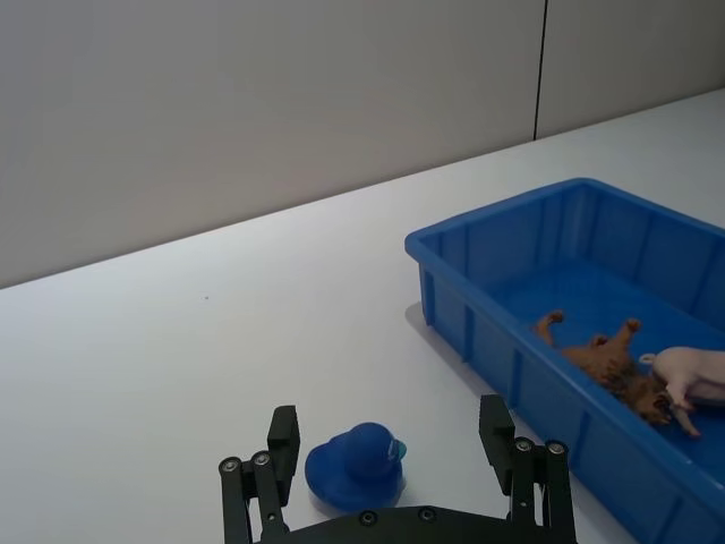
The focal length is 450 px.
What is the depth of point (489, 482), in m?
0.237
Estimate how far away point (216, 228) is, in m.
0.541
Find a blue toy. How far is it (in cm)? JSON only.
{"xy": [356, 465], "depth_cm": 21.8}
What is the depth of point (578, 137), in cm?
65.1
